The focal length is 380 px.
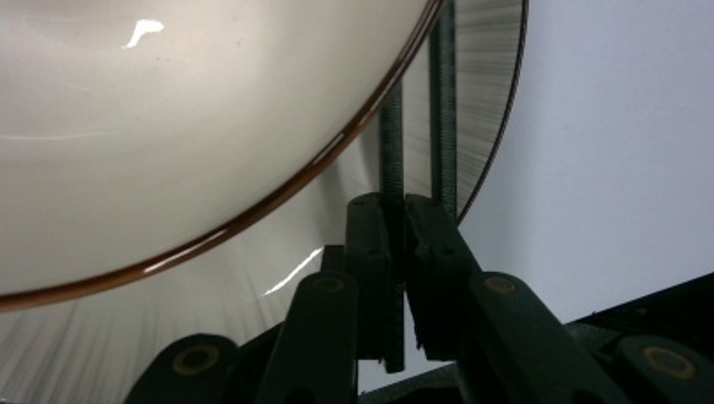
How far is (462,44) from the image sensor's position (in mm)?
100

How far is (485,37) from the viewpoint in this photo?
0.318 feet

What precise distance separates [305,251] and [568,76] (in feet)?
0.36

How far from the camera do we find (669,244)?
0.18 meters

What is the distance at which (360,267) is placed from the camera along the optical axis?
0.07m

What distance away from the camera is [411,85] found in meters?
0.10

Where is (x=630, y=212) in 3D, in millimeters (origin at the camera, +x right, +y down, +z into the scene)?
(120, 5, 166)

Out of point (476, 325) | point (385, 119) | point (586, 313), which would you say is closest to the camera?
point (476, 325)

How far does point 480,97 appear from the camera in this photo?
0.335ft

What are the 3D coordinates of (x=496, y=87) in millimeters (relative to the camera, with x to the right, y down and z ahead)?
(37, -30, 100)

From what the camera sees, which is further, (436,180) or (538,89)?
(538,89)

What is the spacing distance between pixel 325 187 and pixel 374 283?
0.161 ft

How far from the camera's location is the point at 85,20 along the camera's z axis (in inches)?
3.05

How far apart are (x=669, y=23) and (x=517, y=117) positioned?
0.07 m

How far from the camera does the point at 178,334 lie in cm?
11.4

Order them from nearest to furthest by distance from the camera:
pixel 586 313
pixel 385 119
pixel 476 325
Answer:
pixel 476 325, pixel 385 119, pixel 586 313

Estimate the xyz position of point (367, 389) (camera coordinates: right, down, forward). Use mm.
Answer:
(5, 81, 165)

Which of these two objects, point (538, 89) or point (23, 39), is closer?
point (23, 39)

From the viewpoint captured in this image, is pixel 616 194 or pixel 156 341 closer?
pixel 156 341

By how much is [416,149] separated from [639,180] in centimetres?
12.1

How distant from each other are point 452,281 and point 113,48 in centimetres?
8.6

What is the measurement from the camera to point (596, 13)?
12.9 centimetres

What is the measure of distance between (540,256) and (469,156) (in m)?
0.08
